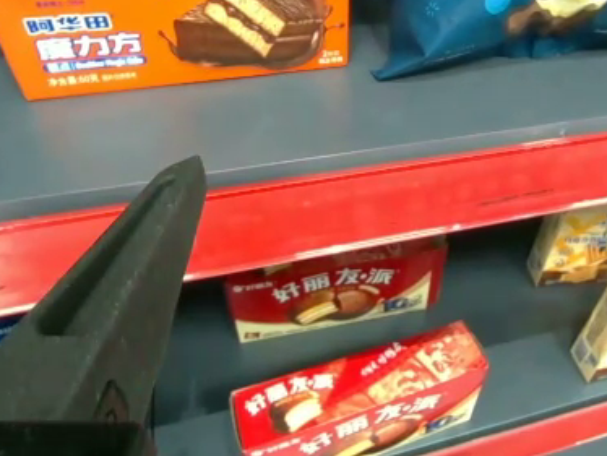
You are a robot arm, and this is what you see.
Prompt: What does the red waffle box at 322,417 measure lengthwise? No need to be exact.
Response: close to 24 cm

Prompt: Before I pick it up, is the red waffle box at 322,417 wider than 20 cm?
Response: No

